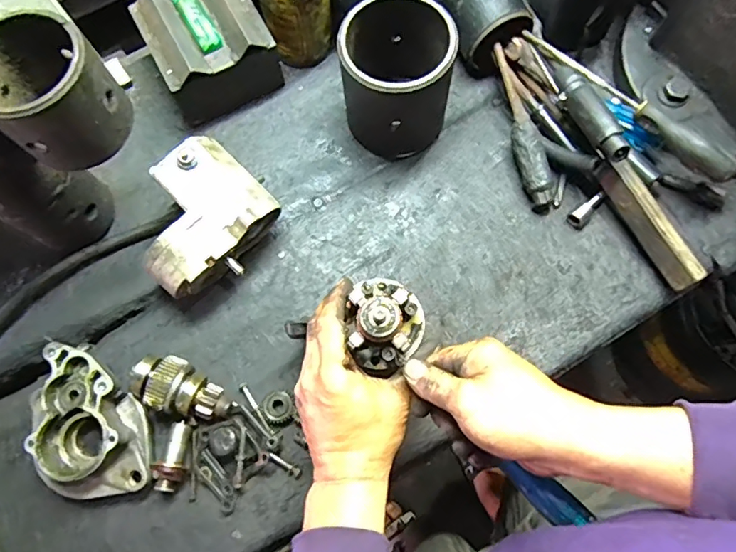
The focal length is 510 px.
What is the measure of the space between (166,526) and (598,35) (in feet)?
2.379

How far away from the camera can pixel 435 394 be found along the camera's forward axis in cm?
36.2

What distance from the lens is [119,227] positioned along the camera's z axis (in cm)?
55.5

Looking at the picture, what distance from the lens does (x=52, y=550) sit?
1.586 ft

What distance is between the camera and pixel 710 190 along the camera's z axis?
0.531 meters

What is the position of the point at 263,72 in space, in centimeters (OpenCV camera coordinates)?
(-11.6, -22.6, 56.3)

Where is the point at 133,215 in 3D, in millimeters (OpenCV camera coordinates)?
(-259, -67, 561)

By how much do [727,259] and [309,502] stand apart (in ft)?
1.582

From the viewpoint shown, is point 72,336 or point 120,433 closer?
point 120,433

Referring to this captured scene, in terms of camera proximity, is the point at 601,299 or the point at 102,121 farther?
the point at 601,299

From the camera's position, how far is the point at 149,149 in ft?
1.930

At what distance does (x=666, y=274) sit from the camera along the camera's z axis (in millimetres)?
510

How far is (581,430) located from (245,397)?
0.326 meters

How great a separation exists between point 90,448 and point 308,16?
496 millimetres

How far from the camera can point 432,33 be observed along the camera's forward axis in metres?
0.507

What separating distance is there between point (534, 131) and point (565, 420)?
1.074 ft

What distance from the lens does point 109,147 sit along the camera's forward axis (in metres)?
0.409

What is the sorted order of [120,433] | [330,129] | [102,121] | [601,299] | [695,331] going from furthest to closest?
[695,331]
[330,129]
[601,299]
[120,433]
[102,121]

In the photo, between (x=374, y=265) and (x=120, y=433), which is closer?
(x=120, y=433)

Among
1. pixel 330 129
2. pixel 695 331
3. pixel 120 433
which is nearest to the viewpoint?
pixel 120 433

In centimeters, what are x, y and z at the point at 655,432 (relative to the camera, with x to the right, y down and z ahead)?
(17.3, 9.4, 30.5)

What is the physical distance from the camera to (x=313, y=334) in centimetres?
40.4

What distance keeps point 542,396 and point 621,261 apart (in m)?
0.270
